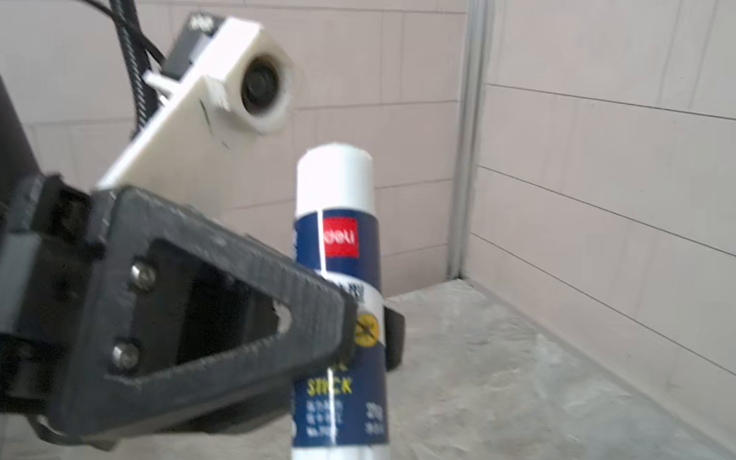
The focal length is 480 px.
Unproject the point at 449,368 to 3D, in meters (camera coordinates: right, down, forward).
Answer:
(0.109, 0.179, 0.650)

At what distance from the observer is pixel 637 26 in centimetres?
59.8

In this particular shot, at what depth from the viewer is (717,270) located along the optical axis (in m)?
0.55

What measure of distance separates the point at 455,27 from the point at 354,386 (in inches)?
31.07

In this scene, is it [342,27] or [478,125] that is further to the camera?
[478,125]

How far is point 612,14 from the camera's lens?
622 millimetres

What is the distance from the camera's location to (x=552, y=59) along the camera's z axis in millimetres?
710

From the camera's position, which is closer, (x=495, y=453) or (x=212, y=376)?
(x=212, y=376)

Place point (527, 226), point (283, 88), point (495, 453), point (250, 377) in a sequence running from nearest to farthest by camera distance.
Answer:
point (250, 377) < point (283, 88) < point (495, 453) < point (527, 226)

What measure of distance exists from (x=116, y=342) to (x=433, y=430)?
48.3 cm

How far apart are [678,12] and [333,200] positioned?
602 millimetres

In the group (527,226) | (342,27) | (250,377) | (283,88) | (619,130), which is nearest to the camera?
(250,377)

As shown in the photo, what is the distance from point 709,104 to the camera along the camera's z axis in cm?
53.9

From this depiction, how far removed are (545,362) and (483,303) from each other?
0.540 feet

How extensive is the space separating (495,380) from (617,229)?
25.2 centimetres

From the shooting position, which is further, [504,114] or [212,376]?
[504,114]

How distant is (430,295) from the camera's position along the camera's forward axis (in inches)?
32.80

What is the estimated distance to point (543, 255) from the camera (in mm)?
766

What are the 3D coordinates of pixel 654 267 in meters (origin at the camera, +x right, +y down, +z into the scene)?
(0.363, 0.046, 0.614)

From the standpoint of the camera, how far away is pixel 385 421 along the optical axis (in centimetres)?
11.8

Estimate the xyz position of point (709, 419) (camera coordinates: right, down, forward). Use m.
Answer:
(0.408, 0.212, 0.577)

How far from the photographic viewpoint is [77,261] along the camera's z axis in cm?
13.6

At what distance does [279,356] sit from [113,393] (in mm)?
47
